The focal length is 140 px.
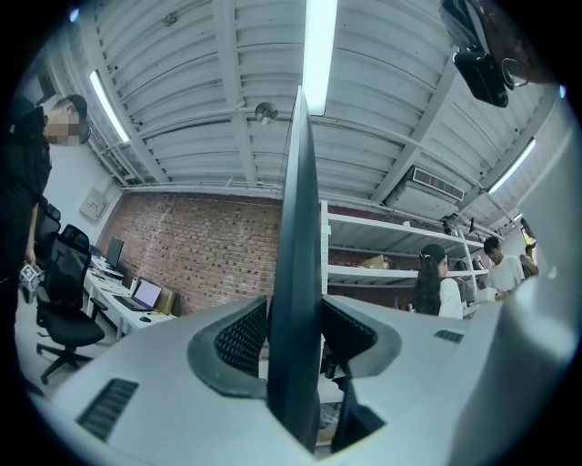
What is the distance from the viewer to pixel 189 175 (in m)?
2.155

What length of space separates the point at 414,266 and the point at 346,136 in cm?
197.9

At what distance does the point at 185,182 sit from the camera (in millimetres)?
2060

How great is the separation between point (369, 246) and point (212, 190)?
2.368 meters

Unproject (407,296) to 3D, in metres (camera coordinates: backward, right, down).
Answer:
(-1.365, 1.496, 0.845)

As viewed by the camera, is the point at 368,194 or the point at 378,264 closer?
the point at 378,264

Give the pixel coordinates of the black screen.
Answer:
[297, 272]

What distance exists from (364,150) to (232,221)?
1976 millimetres

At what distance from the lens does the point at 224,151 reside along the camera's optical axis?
1728mm

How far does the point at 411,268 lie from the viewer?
5.051 feet

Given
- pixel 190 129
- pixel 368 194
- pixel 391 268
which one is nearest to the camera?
pixel 391 268

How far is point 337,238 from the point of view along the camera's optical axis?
4.595 ft

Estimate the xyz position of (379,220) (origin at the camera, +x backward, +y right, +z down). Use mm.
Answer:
(-1915, 1356, -159)

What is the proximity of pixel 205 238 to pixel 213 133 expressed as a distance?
1.423m

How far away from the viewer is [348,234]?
1300mm

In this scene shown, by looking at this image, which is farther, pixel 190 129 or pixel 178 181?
pixel 178 181

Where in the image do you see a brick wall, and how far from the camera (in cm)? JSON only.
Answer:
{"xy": [200, 245], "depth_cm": 160.8}

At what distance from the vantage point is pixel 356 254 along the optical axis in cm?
159.6

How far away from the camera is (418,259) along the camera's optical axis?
1597mm
